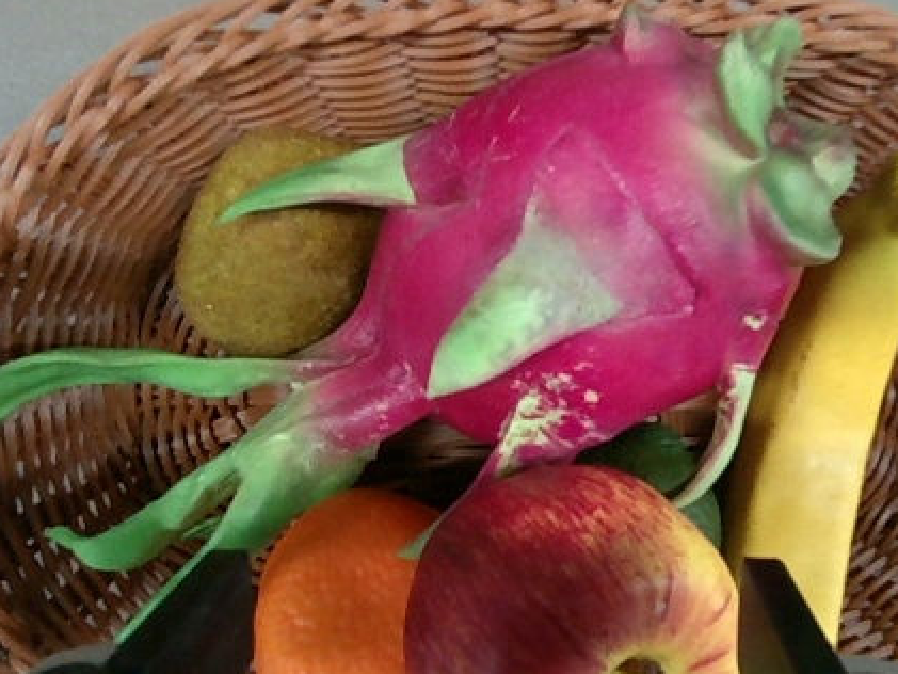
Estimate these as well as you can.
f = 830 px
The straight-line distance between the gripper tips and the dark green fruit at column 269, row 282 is 0.10 metres.
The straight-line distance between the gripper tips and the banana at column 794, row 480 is 0.12 metres.
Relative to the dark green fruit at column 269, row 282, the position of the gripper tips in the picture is lower.
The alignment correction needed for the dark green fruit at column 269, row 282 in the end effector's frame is 0.06 metres left and 0.06 metres up.
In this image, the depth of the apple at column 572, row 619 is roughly 0.16 metres.
